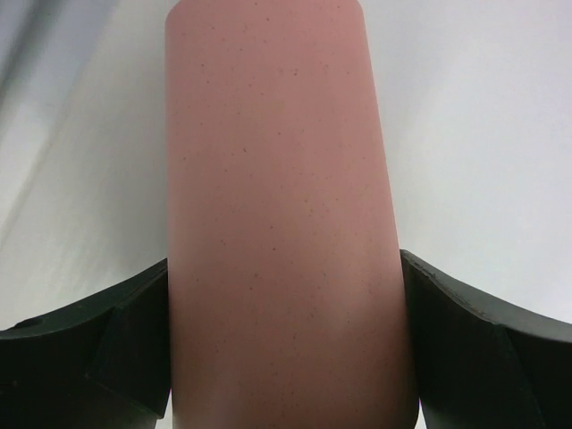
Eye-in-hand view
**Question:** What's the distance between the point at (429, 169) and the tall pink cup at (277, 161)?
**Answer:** 3.8 inches

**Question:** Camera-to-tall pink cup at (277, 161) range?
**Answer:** 3.6 inches

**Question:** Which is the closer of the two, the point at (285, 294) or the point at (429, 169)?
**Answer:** the point at (285, 294)

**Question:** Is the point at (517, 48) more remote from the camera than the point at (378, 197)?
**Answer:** yep

